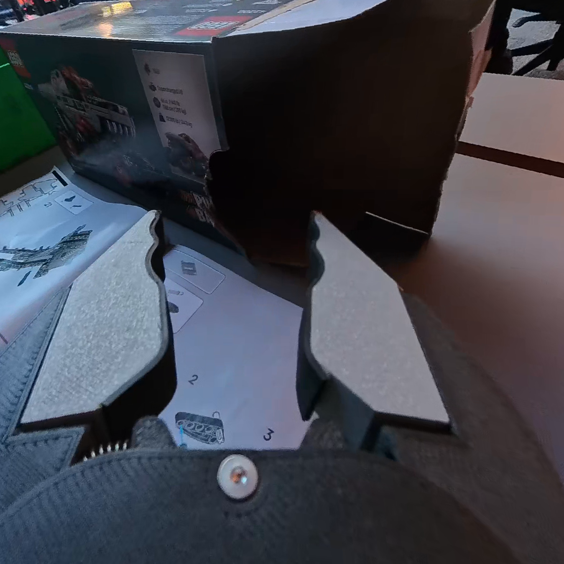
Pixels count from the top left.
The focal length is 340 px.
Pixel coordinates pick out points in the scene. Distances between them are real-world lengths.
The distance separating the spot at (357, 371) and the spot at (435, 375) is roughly 0.6 in.
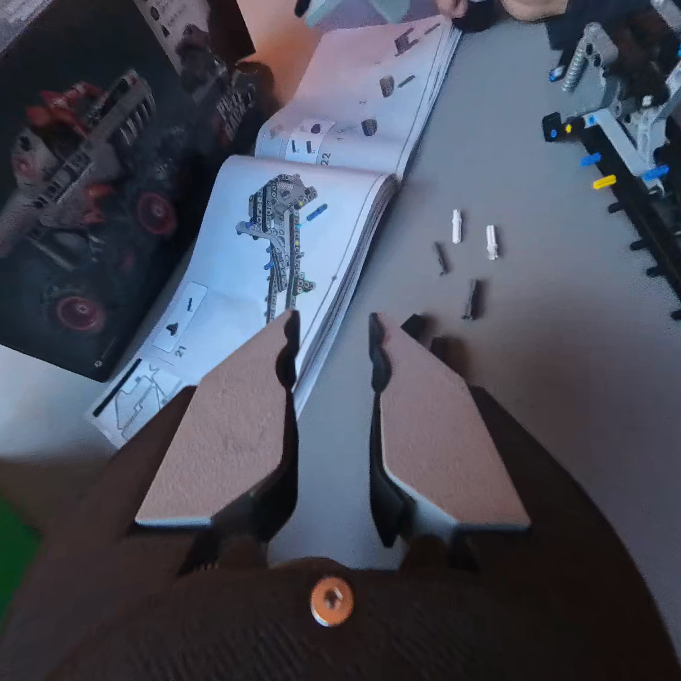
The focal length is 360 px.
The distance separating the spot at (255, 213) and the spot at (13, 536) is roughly 9.5 in.
